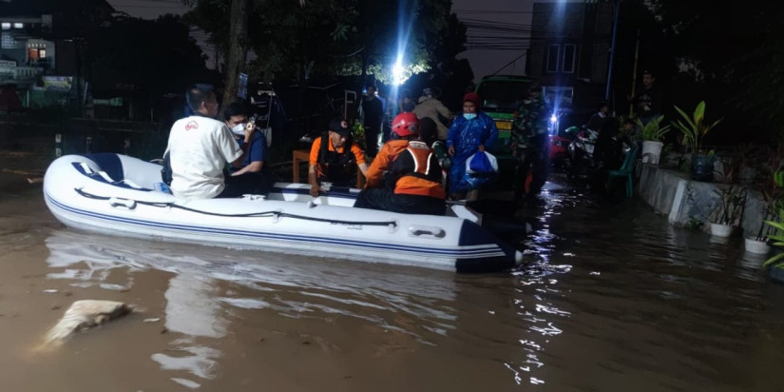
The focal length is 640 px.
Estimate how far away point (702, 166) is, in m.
7.852
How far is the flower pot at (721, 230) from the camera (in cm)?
720.7
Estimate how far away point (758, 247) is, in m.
6.492
